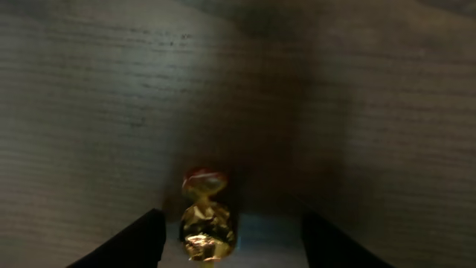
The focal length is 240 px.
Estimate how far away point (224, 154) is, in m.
0.092
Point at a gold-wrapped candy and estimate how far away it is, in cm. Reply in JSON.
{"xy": [207, 234], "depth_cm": 8.6}
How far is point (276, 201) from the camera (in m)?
0.097
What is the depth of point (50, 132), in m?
0.094
